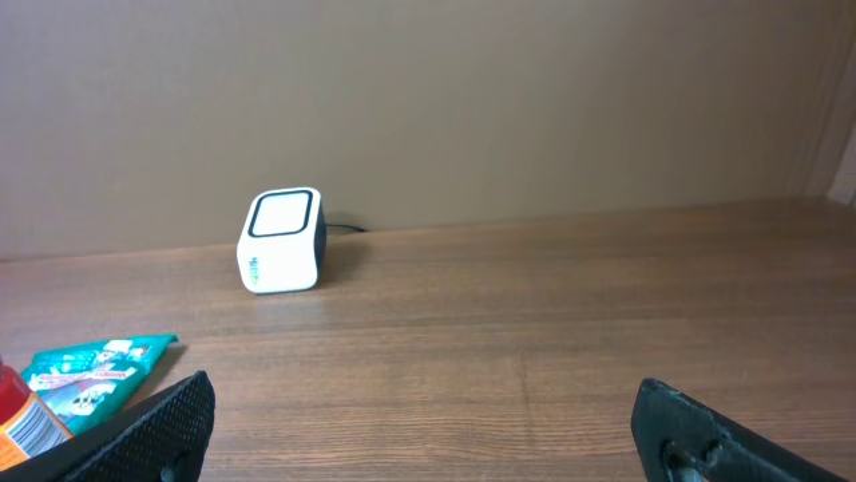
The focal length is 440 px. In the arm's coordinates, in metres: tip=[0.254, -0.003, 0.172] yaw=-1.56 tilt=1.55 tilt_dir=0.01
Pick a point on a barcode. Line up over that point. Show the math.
Barcode: at (36, 434)
Spot straight below the gripper: below the image
Offset right in the image: about -0.198 m
Offset up in the image: about 0.078 m
Image right, in the arm's axes = (cos(yaw), sin(yaw)) = (cos(-1.56), sin(-1.56)) = (0.011, -1.000)
Image up, in the arm's axes = (-sin(yaw), cos(yaw)) = (1.000, 0.011)
Move = offset right * image right + offset up * image up = -0.198 * (0.011, -1.000) + 0.078 * (1.000, 0.011) = (0.076, 0.199) m
Target = tip + move = (0.254, -0.003) + (0.076, 0.199) = (0.330, 0.196) m
Distance to move = sqrt(0.076^2 + 0.199^2) = 0.213 m
Lined up to begin with (within 0.02 m)? 0.213 >= 0.02, so no
